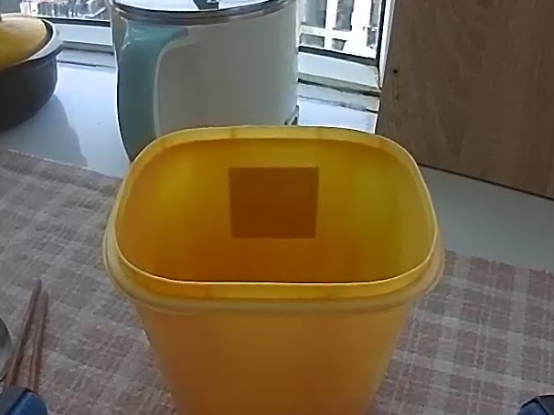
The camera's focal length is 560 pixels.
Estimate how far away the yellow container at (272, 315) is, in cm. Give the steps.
True span ≈ 13.4 cm
Edge pixels: (112, 282), (440, 277)
Apparent span = sqrt((440 - 112)^2 + (282 - 277)^2) = 328 px
Depth = focal length * true span / apparent span = 560 * 13.4 / 328 = 22.9 cm
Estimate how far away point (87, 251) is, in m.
0.420
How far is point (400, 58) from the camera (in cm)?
47.5
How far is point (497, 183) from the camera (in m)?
0.503
